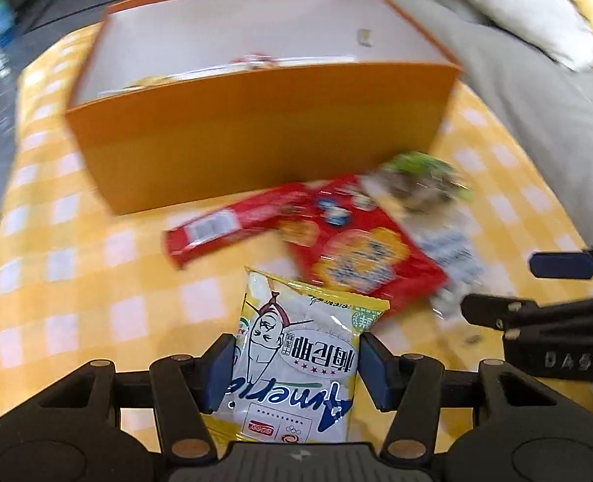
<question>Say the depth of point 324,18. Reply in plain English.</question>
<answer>The depth of point 324,18 is 15.3 in.</answer>
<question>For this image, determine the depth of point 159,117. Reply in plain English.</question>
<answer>The distance between the camera and point 159,117 comes out to 8.9 in.</answer>
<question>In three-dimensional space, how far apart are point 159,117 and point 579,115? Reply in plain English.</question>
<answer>A straight line from point 159,117 to point 579,115 would be 24.6 in long.</answer>
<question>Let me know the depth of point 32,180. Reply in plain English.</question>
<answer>Point 32,180 appears at a camera distance of 12.2 in.</answer>
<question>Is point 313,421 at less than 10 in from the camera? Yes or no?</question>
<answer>Yes.</answer>
